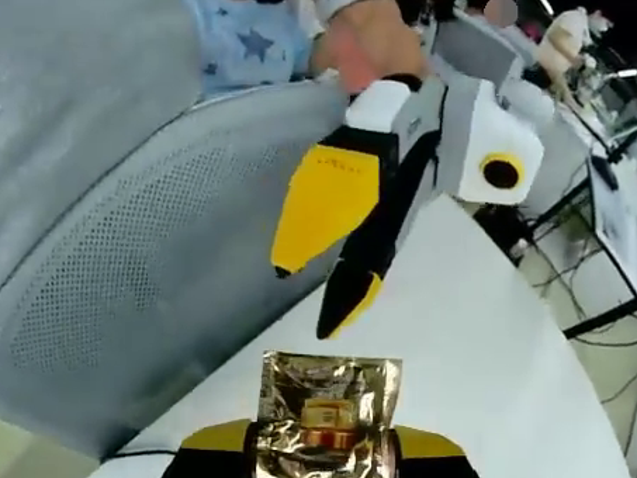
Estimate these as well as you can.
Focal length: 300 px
**Question:** Quick one: point column 364, row 443 or the white table at column 488, row 346, which is farther out from the camera? Tell me briefly.
**Answer:** That would be the white table at column 488, row 346.

**Question:** From the camera, how far is the square gold foil pack at column 325, row 416 (centimetres)? Roughly is fine. Tell me briefly.
**Answer:** Maybe 11 cm.

**Question:** Point column 364, row 443 to the square gold foil pack at column 325, row 416, how far (centimetres)? Roughly is fine. Tell me briefly.
**Answer:** About 2 cm.

**Question:** How much more distant than point column 120, row 442 is point column 564, row 405 (centimetres)? Roughly is fine. Tell me briefly.
**Answer:** Just about 10 cm.

**Question:** Let me check the distance from the white table at column 488, row 346 to point column 131, row 426. I need it in centimetres. Roughly is fine. Tell me briefly.
**Answer:** Somewhere around 40 cm.

**Question:** Please report the distance between the lens and point column 333, row 305. I need it in centimetres. Roughly is fine. Tell me briefly.
**Answer:** Approximately 15 cm.

